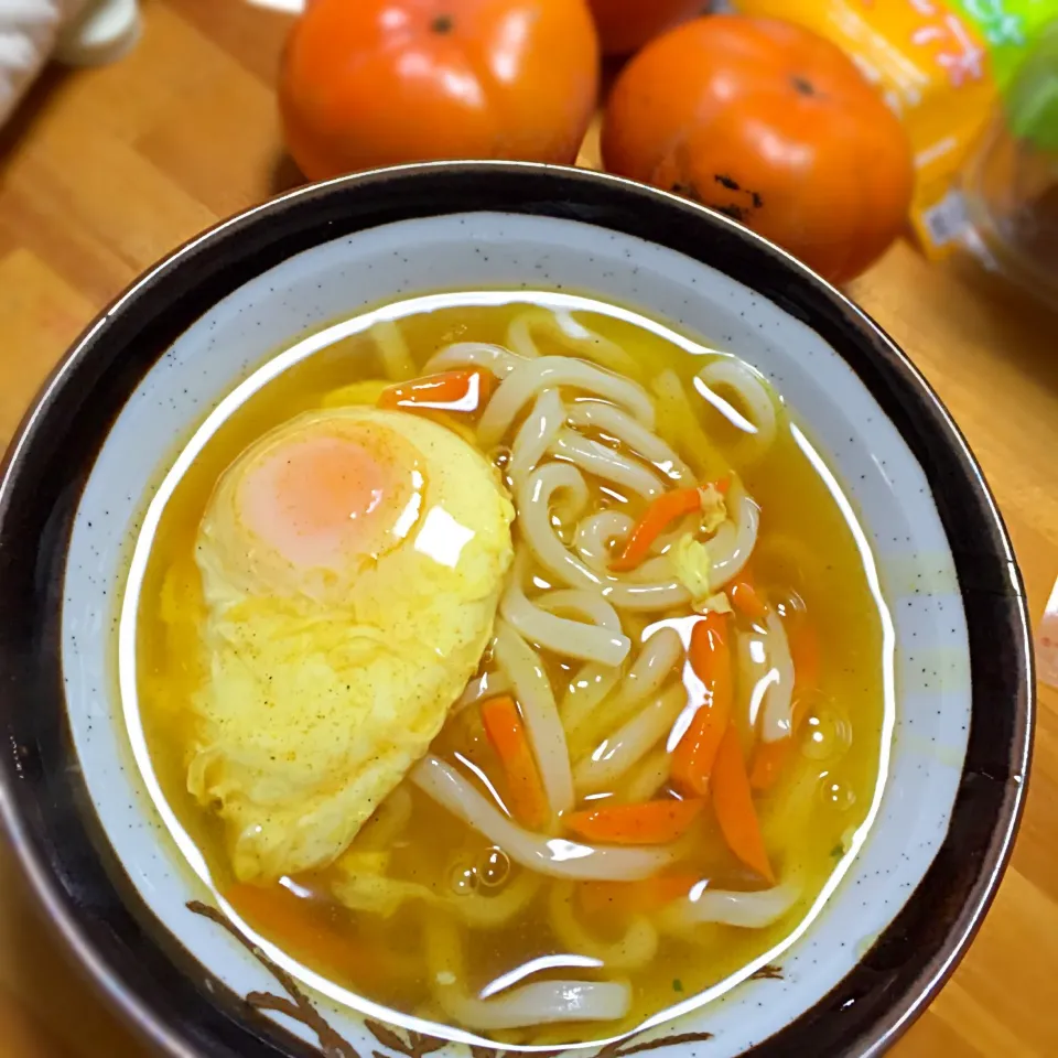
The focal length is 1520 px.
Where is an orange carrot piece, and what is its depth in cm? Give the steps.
Pixel: (710, 709)
Opposite edges: (692, 792), (719, 614)
Span in pixels = sqrt((719 - 692)^2 + (792 - 614)^2) = 180 px
Real span: about 3.5 cm
Distance = focal length * real span / span in pixels = 1520 * 3.5 / 180 = 29.6 cm
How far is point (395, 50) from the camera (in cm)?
32.1
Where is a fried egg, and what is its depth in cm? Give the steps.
Pixel: (336, 623)
Opposite edges: (254, 881), (406, 414)
Span in pixels = sqrt((406 - 254)^2 + (881 - 414)^2) = 491 px
Real span: about 9.0 cm
Distance = focal length * real span / span in pixels = 1520 * 9.0 / 491 = 27.9 cm
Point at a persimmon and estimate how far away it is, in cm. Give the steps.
Pixel: (765, 137)
Opposite edges: (628, 66), (906, 209)
Span in pixels = sqrt((906 - 628)^2 + (209 - 66)^2) = 313 px
Real span: about 6.8 cm
Distance = focal length * real span / span in pixels = 1520 * 6.8 / 313 = 33.0 cm
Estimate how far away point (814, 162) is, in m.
0.321
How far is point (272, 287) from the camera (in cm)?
29.7
